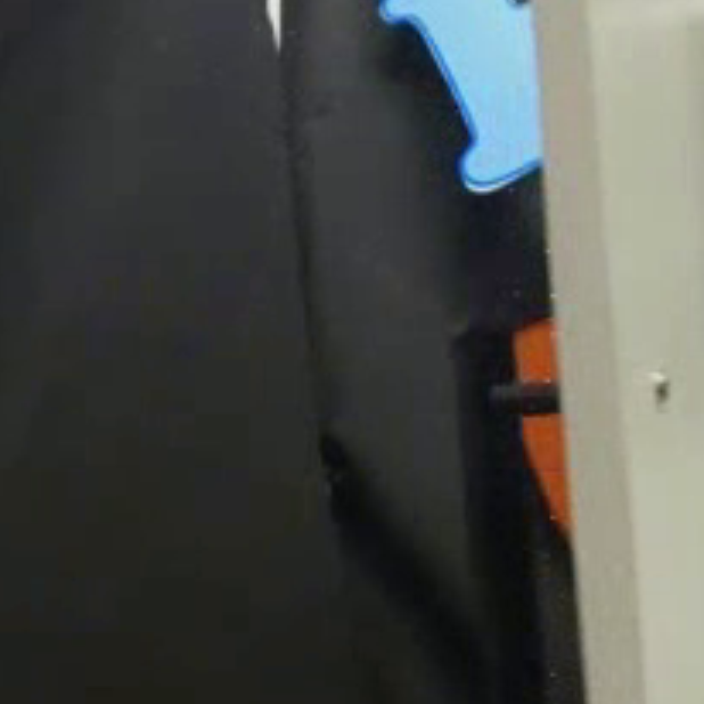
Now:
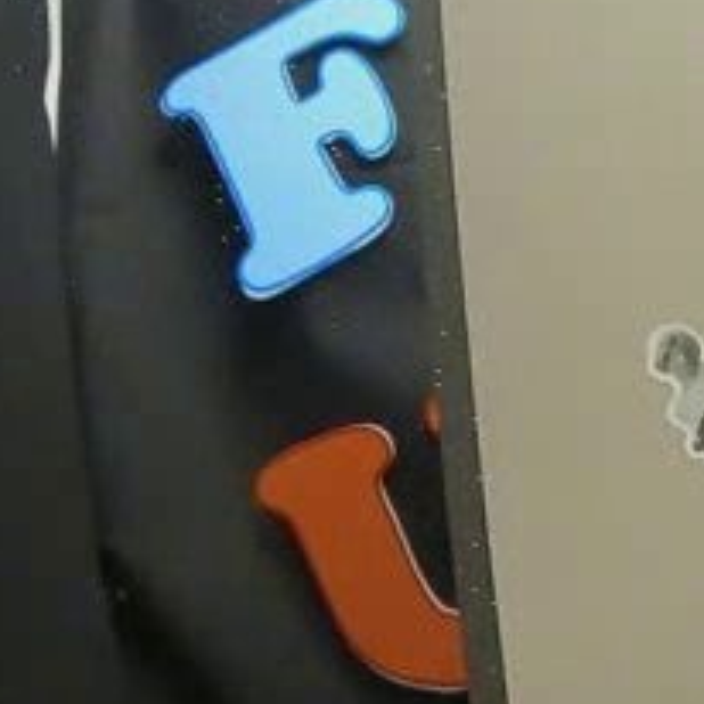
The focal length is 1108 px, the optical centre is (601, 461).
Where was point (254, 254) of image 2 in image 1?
[476, 151]
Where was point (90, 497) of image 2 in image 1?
[312, 389]
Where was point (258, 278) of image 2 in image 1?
[479, 174]
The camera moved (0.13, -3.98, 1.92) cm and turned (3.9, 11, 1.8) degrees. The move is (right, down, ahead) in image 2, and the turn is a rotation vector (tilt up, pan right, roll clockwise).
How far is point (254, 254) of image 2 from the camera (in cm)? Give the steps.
Same point in image 1: (476, 151)
Lens distortion: too large to triangulate
Estimated depth ≈ 105.0 cm
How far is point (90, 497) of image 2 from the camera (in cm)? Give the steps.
Same point in image 1: (312, 389)
Lens distortion: too large to triangulate
Estimated depth ≈ 106.3 cm
